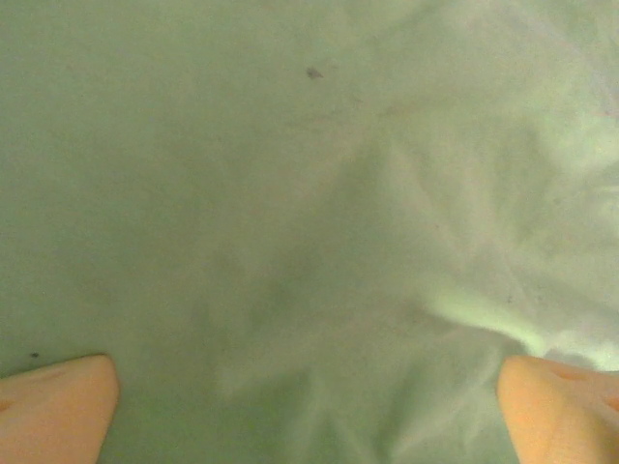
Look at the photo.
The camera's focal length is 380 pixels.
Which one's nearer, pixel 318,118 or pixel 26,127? Pixel 26,127.
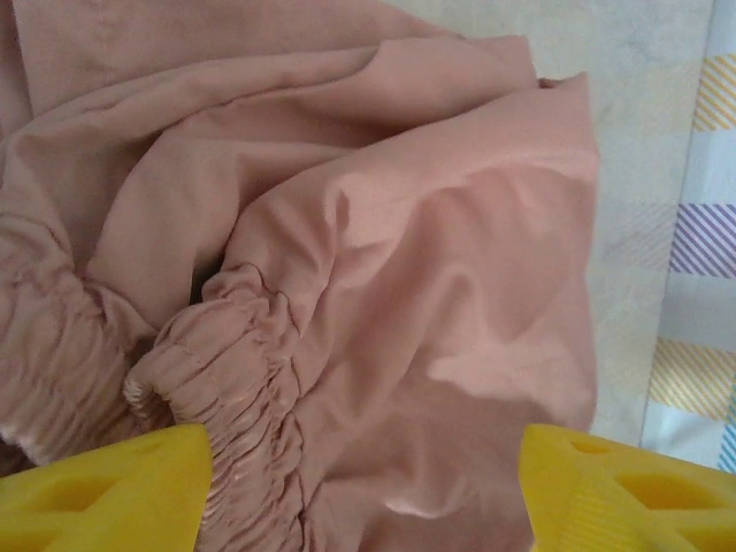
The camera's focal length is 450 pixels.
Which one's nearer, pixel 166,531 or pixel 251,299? Pixel 166,531.
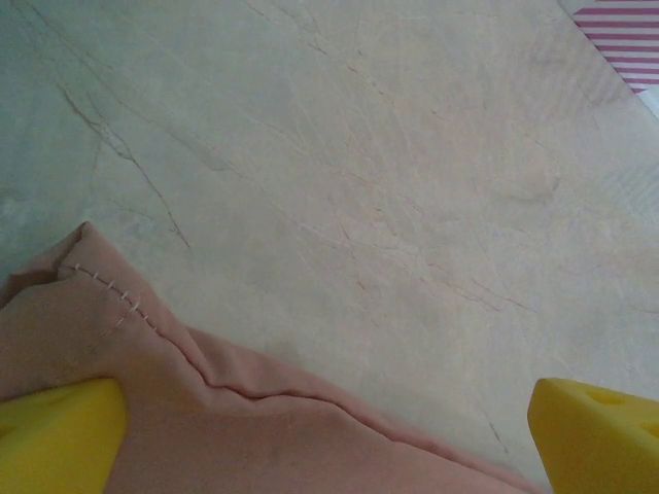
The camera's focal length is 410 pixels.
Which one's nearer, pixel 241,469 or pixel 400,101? Pixel 241,469.
